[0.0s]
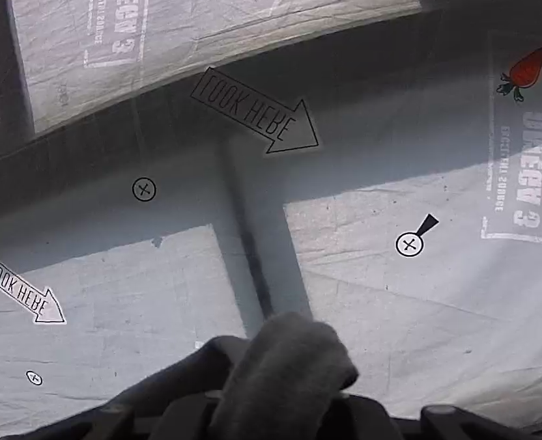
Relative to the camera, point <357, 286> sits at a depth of 525 mm.
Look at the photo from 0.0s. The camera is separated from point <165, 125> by 529 mm.
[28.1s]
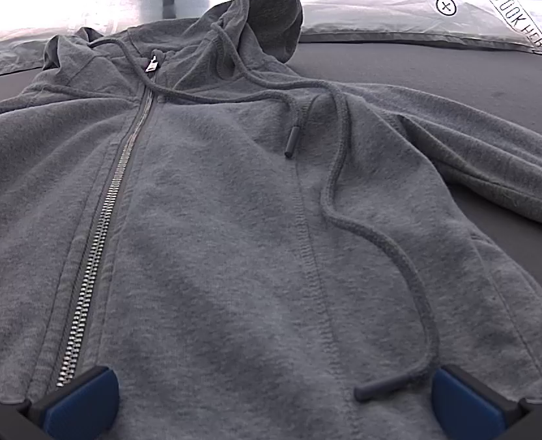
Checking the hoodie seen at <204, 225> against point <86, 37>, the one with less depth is the hoodie seen at <204, 225>.
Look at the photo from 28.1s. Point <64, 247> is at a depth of 202 mm.
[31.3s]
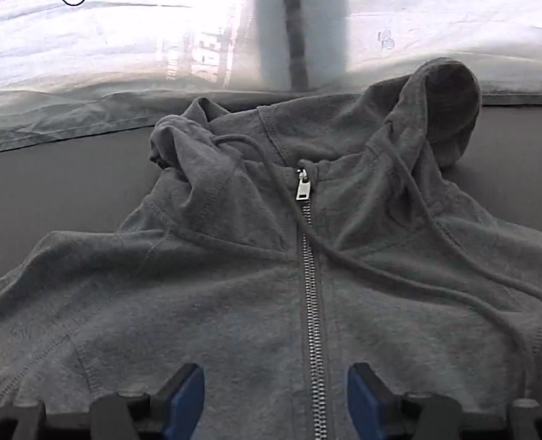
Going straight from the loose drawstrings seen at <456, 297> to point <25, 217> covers 358 mm.
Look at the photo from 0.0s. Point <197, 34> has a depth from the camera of 515 mm.
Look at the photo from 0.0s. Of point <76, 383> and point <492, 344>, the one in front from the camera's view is point <492, 344>.
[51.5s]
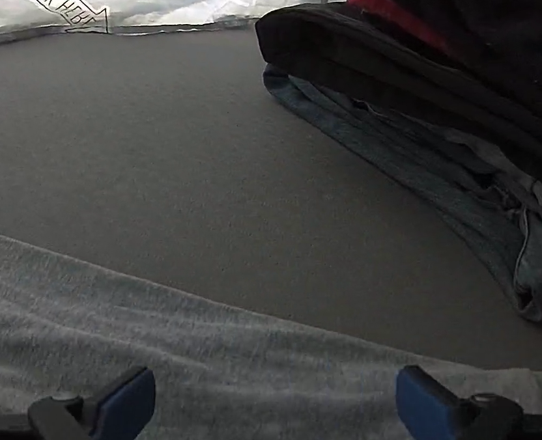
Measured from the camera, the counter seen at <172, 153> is 329 mm away.
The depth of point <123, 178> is 294 mm.
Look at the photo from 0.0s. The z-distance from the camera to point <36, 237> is 597 mm.
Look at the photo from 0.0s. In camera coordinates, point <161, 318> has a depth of 587 mm.
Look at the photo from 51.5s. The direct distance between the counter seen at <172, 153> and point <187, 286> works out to 130 mm.
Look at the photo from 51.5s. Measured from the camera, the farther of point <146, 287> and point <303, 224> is point <303, 224>.
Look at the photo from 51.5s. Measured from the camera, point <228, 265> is 247 mm away.
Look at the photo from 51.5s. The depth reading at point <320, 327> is 224 mm.
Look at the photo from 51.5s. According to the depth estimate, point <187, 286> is 229 mm from the camera.
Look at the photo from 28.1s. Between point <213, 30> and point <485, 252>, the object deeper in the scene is point <213, 30>.
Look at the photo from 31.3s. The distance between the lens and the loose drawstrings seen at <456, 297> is 247 mm.
